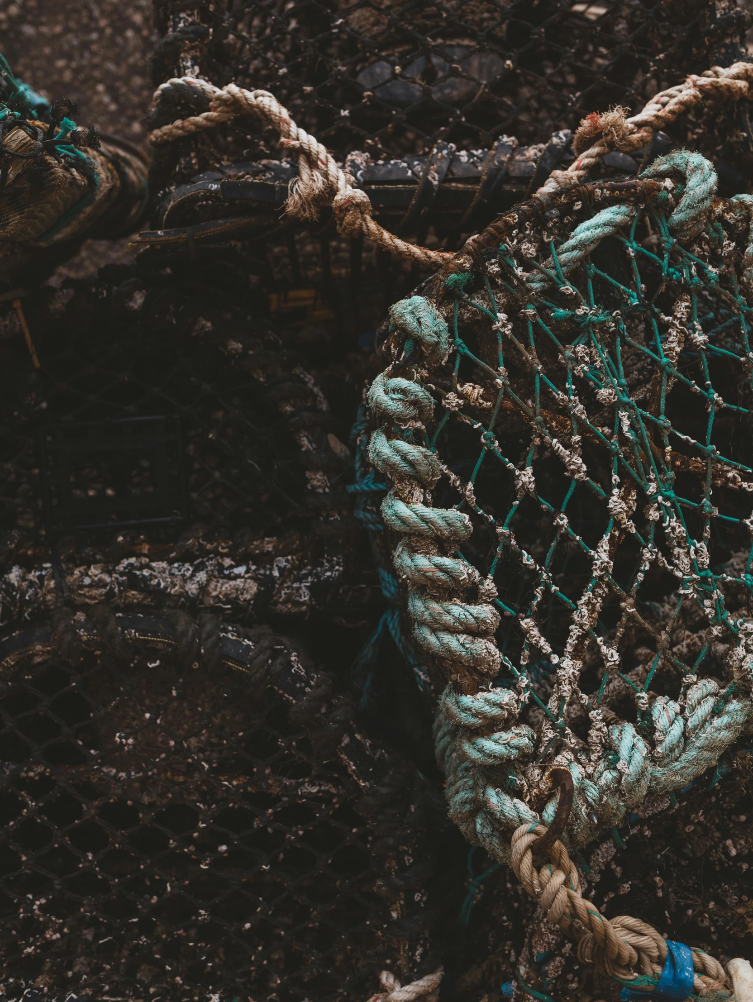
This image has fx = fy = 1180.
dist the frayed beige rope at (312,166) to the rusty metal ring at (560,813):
529mm
